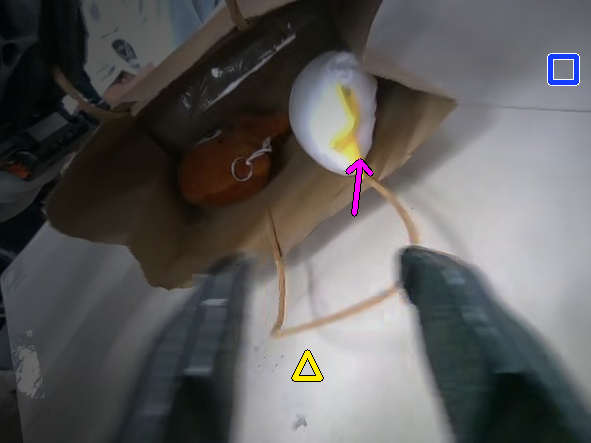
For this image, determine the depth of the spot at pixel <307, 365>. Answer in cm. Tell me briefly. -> About 18.8 cm.
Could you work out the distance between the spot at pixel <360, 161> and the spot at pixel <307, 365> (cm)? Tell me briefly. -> 10.9 cm
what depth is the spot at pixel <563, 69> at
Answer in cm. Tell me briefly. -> Estimated at 19.2 cm.
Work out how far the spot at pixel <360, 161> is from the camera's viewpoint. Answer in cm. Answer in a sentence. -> It's about 18.7 cm away.
